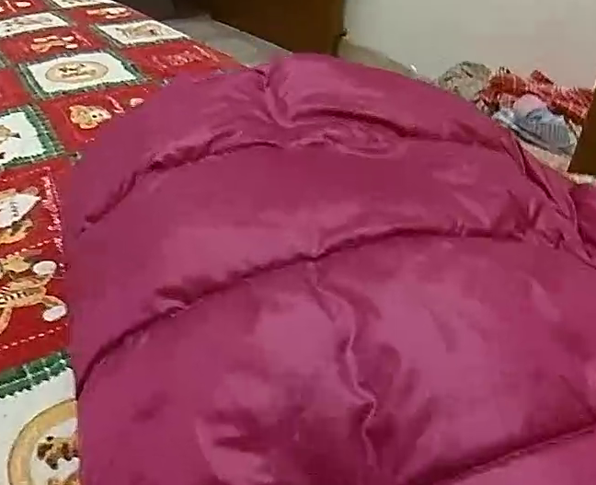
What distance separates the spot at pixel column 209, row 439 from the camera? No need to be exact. 13 centimetres
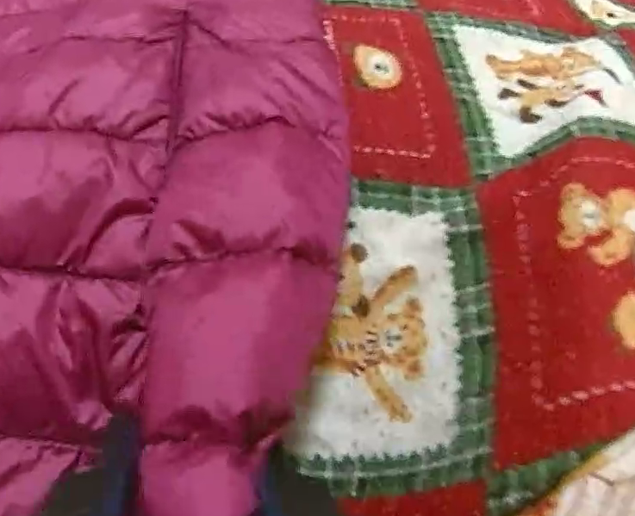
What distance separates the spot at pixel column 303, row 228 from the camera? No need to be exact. 13 centimetres
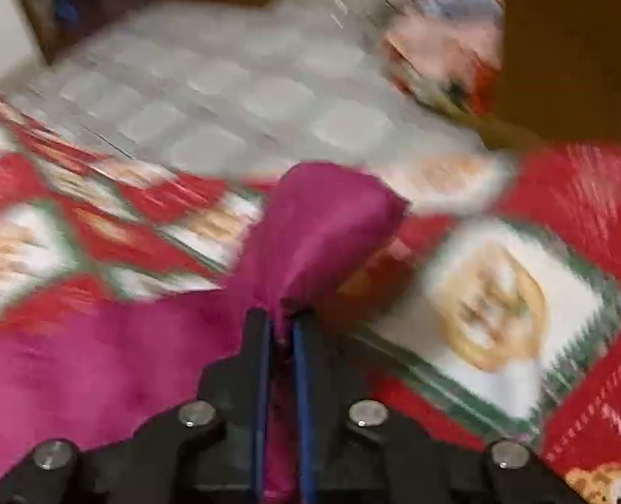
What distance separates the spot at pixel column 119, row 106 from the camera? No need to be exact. 141 centimetres
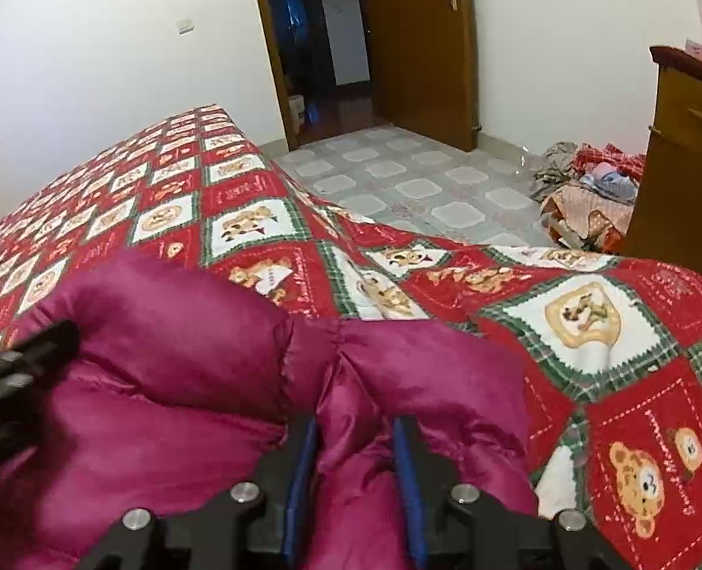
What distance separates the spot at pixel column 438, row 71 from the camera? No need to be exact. 169 centimetres
